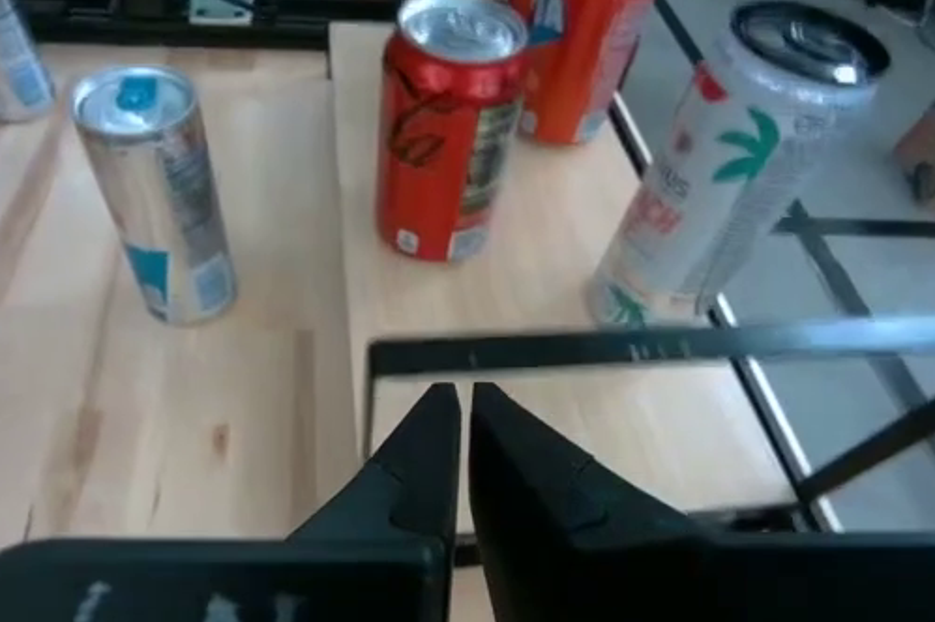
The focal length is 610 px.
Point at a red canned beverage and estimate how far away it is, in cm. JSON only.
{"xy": [452, 51], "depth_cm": 24.3}
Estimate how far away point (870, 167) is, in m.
1.923
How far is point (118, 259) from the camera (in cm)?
37.3
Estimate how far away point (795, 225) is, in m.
1.720
